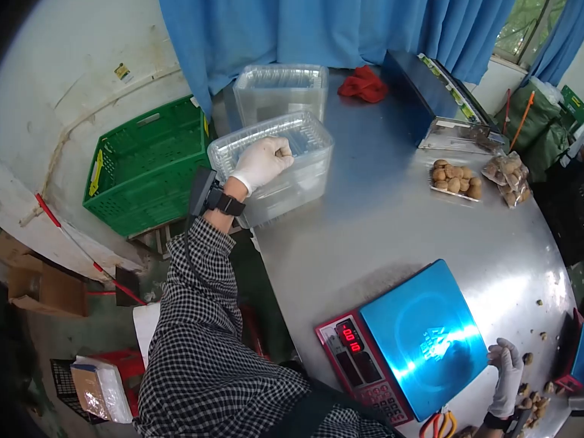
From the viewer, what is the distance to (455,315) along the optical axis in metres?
0.361

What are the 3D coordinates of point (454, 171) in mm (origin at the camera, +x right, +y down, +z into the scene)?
(497, -148, 583)

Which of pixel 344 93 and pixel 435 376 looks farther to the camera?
pixel 344 93

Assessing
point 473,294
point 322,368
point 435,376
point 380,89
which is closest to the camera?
point 435,376

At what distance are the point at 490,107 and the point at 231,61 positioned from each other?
81.96 inches

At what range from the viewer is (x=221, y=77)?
0.840 m

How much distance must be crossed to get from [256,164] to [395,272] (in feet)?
1.367

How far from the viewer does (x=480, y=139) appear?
2.052ft

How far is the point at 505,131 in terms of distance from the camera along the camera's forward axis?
1.331 meters

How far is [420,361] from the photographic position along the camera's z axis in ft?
1.076

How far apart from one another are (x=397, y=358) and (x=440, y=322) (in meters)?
0.116

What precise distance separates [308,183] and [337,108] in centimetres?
47.5

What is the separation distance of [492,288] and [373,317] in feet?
1.468

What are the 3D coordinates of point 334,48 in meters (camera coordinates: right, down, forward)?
(0.153, -0.730, 0.793)

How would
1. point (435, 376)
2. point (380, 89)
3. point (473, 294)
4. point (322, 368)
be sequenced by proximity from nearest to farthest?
point (435, 376) < point (322, 368) < point (473, 294) < point (380, 89)

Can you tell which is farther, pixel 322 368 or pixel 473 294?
pixel 473 294

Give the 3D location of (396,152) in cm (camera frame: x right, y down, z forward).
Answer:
(35.7, -23.1, 72.4)

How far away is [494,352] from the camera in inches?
10.01

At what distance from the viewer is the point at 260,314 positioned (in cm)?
118.7

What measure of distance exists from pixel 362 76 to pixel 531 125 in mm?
1678

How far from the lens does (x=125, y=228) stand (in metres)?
0.855

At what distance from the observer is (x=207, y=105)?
809 millimetres
